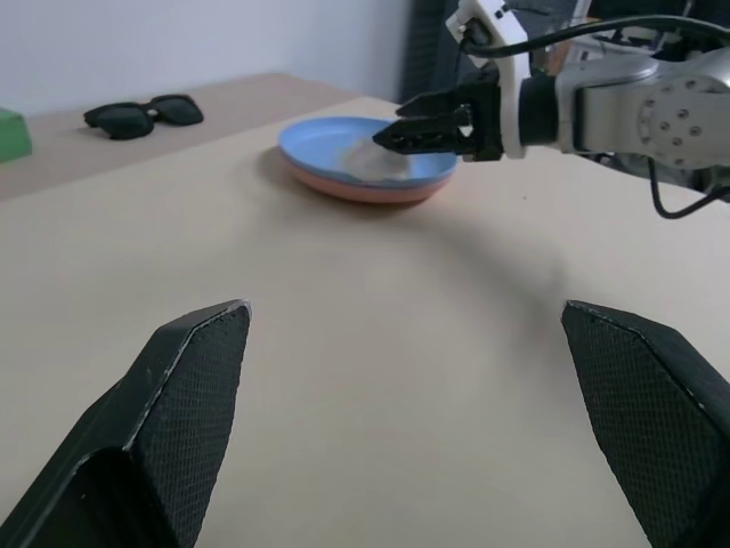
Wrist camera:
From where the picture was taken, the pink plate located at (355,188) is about 41.1 centimeters away.
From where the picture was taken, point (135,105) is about 54.4 centimeters away.
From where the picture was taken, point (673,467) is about 6.5 centimeters away.
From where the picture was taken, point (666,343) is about 7.2 centimeters away.
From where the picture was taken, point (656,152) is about 28.3 centimeters away.
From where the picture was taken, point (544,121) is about 31.4 centimeters away.
